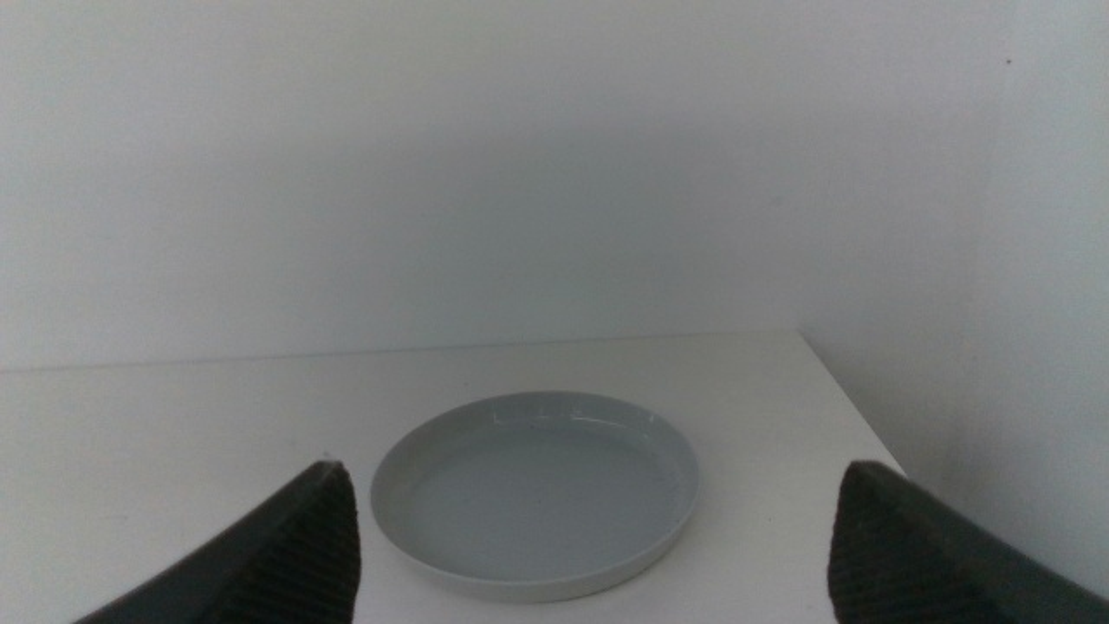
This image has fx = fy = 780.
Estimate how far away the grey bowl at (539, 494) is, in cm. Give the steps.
True size: about 17.9 cm
Edge pixels: (371, 497), (697, 497)
Size in the image = 697 - 371 = 326 px
Distance = focal length * true size / size in the image = 780 * 17.9 / 326 = 42.8 cm
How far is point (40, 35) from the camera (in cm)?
57.0
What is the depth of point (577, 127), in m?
0.603
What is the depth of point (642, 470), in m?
0.470
